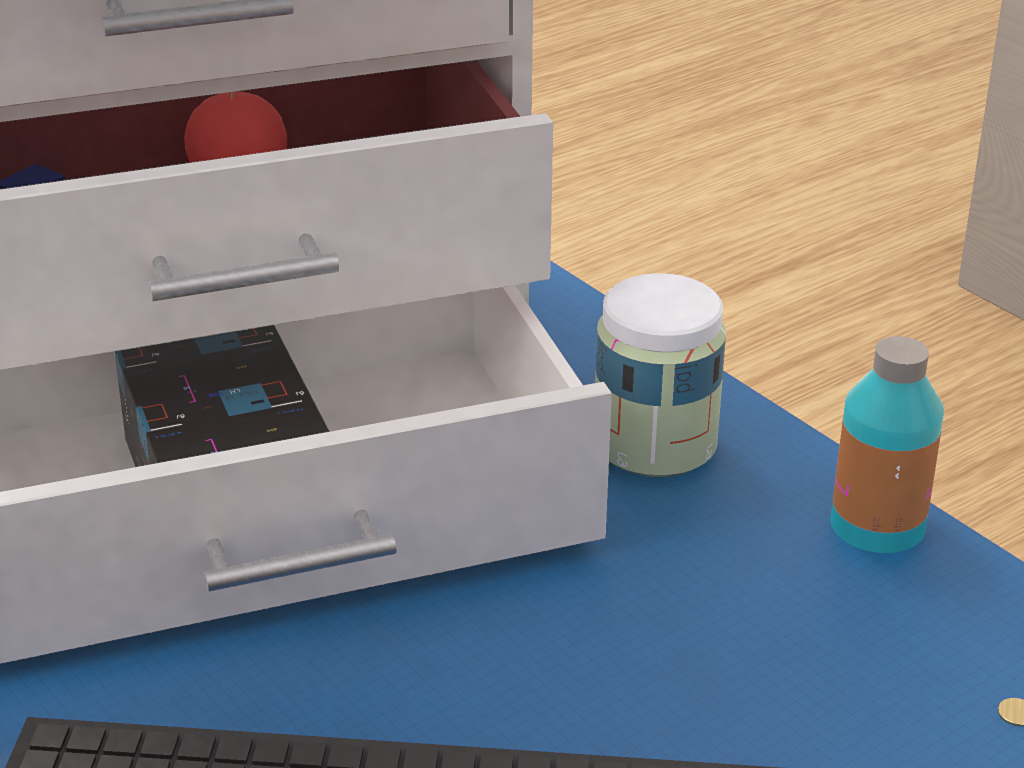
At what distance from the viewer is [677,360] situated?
1.140 meters

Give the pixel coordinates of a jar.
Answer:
[662, 372]

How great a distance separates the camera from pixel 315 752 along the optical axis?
0.962 metres

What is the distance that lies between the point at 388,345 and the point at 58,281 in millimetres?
286

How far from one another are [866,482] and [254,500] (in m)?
0.354

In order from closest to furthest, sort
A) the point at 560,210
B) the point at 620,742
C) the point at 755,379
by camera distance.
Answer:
1. the point at 620,742
2. the point at 755,379
3. the point at 560,210

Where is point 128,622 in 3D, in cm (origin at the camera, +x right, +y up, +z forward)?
(-20.7, -12.9, 103.4)

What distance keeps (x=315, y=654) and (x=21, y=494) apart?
0.185 meters

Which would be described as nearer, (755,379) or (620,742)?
(620,742)

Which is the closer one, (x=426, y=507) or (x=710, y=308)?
(x=426, y=507)

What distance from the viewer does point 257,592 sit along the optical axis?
41.42 inches

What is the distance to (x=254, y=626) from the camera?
106.9cm

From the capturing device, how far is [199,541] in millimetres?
1021

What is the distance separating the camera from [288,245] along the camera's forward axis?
106.1 cm

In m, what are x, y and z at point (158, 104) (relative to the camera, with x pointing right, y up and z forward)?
(-0.227, 0.180, 1.229)

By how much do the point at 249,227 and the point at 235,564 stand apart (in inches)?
7.25

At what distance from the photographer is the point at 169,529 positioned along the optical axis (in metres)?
1.010

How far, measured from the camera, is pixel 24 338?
40.87 inches
